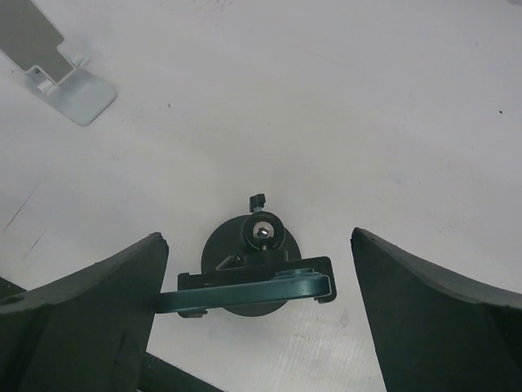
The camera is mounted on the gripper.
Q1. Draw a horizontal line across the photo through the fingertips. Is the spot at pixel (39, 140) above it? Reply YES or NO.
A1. YES

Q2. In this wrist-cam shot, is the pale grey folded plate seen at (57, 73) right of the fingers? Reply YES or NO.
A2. NO

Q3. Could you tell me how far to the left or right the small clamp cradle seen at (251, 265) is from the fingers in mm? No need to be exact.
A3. Left: 5 millimetres

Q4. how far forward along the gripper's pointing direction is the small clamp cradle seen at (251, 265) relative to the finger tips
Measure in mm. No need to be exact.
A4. 10 millimetres

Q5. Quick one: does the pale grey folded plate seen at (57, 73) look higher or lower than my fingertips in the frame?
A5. Higher

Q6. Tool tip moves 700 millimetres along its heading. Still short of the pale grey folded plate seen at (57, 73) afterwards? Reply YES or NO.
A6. NO

